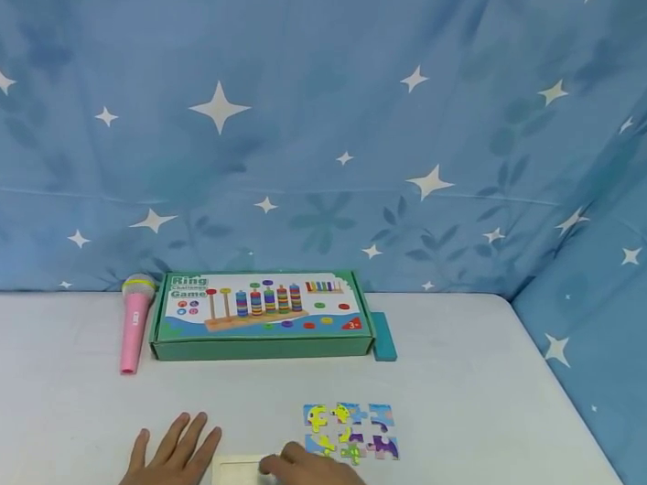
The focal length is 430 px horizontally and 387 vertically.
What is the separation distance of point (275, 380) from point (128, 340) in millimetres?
219

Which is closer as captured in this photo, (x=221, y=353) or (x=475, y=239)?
(x=221, y=353)

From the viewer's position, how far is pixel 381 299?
748 millimetres

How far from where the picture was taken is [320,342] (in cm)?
61.9

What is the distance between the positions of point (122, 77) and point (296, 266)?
0.40 m

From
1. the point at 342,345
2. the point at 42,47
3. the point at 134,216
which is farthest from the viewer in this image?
the point at 342,345

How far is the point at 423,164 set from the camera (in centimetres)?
58.0

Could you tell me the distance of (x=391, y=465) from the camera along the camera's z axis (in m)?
0.53

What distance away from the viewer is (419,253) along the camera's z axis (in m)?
0.71

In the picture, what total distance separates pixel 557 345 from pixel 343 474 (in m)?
0.42

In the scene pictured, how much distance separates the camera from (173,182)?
1.764ft

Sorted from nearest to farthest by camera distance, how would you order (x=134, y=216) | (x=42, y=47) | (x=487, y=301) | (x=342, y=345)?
1. (x=42, y=47)
2. (x=134, y=216)
3. (x=342, y=345)
4. (x=487, y=301)

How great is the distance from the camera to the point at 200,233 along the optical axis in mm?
623

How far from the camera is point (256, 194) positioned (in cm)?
58.0

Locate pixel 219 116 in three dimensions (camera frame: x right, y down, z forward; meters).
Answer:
(-0.113, -0.153, 0.458)

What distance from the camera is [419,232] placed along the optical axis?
2.219 ft

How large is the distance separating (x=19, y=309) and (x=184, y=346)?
0.29 m

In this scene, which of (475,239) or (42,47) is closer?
(42,47)

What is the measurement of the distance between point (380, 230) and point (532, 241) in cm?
22.9

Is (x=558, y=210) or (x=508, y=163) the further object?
(x=558, y=210)

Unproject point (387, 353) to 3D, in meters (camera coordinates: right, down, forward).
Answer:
(0.093, 0.182, 0.651)

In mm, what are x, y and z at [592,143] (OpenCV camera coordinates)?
(317, -131, 561)

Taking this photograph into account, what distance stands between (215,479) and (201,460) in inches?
1.10
